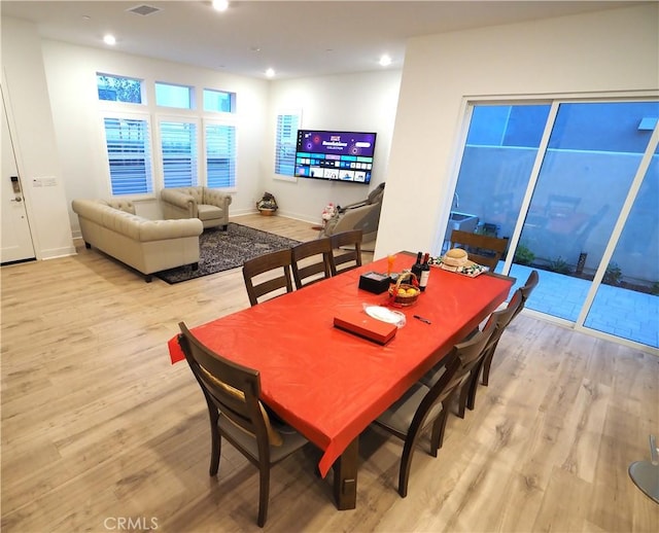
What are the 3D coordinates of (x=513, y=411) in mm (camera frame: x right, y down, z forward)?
(1273, 1002, 2311)

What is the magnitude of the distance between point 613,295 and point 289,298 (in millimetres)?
3528

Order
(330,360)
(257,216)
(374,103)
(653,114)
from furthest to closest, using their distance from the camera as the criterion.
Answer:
1. (257,216)
2. (374,103)
3. (653,114)
4. (330,360)

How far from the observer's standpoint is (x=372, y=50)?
434 centimetres

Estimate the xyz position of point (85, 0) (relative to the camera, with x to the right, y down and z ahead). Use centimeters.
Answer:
(-232, -254, 318)

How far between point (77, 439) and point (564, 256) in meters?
4.54

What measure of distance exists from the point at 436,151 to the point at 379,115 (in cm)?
244

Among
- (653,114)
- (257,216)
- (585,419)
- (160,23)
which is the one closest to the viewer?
(585,419)

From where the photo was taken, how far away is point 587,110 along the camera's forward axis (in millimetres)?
3207

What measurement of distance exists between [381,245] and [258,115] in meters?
4.64

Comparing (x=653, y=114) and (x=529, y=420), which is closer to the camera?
(x=529, y=420)

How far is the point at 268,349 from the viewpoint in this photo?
1.48 m

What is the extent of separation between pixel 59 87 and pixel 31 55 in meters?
1.02

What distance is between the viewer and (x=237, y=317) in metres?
1.72

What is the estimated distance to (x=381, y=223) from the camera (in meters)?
4.41

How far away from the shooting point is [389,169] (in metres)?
4.19

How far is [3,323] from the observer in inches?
113

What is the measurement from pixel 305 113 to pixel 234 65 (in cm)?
158

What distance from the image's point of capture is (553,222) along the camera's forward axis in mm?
3668

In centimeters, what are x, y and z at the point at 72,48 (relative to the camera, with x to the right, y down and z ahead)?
(-363, -307, 471)

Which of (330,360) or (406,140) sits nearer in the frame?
(330,360)

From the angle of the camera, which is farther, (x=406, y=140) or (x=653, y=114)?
(x=406, y=140)

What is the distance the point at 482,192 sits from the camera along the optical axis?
13.3 ft
